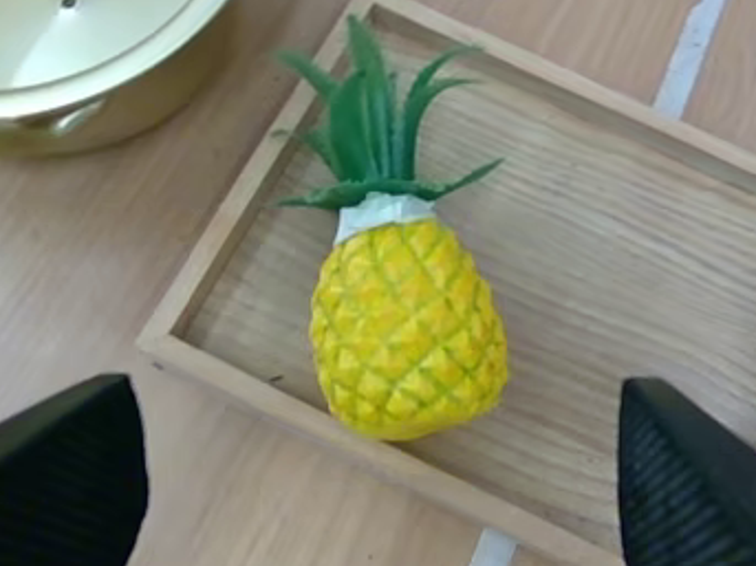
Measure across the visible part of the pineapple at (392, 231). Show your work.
Actual size ≈ 11.4 cm
Opposite edges: (387, 70), (400, 440)
Size in the image = √((400 - 387)² + (440 - 70)²) = 370 px
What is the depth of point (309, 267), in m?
0.30
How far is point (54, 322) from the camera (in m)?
0.29
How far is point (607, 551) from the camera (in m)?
0.27
